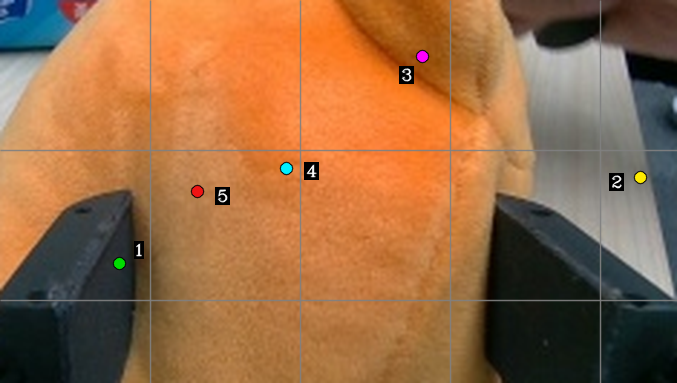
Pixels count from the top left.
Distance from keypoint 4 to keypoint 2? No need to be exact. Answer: 9 in
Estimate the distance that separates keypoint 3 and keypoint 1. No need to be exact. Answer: 2 in
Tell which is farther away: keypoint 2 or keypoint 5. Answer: Keypoint 2
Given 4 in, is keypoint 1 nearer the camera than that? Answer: Yep
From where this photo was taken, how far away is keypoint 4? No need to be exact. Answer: 4 in
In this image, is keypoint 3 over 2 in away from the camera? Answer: Yep
